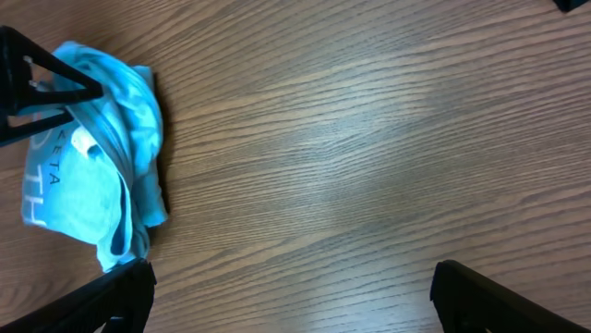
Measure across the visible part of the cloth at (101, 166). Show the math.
Physical size: about 19.1 cm
Endpoints: (81, 239), (129, 66)
Size in the image = sqrt((129 - 81)^2 + (239 - 66)^2) = 180 px
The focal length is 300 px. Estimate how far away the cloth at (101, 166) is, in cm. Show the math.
Depth = focal length * physical size / size in the image = 300 * 19.1 / 180 = 31.8 cm
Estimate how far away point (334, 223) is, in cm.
31.2
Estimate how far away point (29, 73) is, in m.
0.231
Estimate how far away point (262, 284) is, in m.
0.331
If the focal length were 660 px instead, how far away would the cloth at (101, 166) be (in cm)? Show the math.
Depth = focal length * physical size / size in the image = 660 * 19.1 / 180 = 70.0 cm
